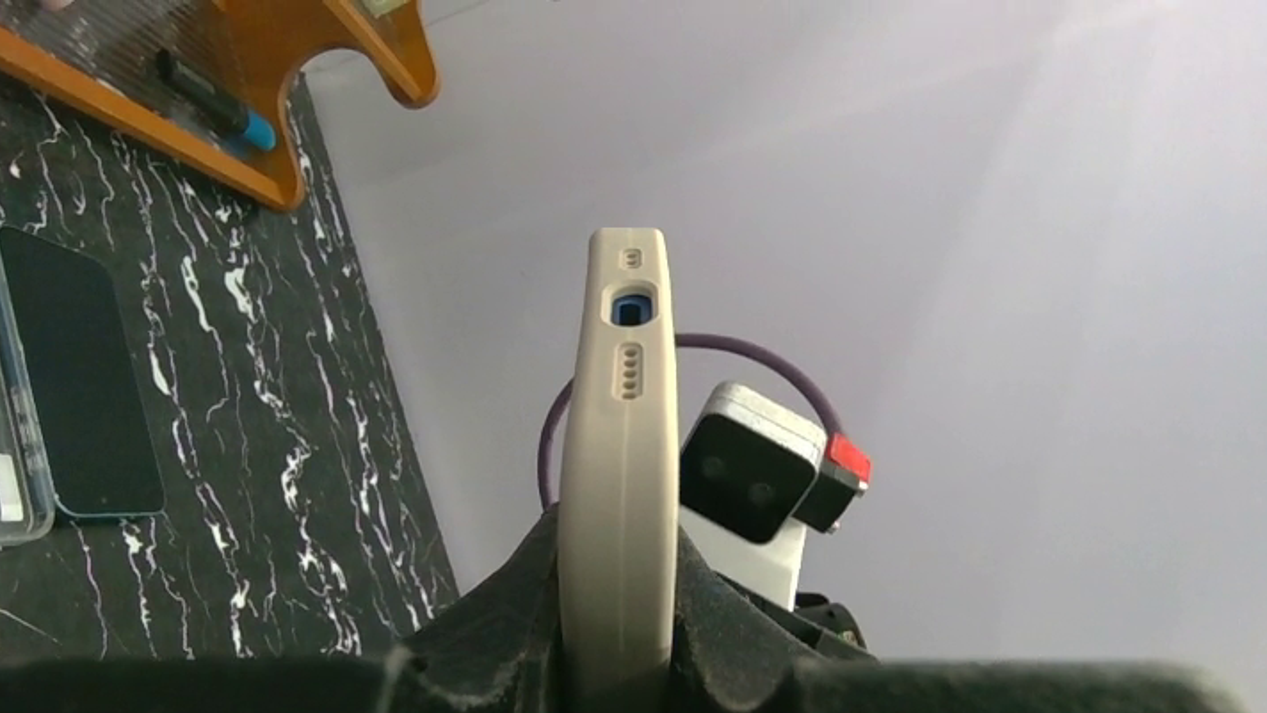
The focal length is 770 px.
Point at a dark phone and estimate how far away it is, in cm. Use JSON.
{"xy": [80, 376], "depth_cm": 37.7}
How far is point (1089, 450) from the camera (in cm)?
73.3
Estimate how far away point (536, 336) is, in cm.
81.0
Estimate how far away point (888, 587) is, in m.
0.764
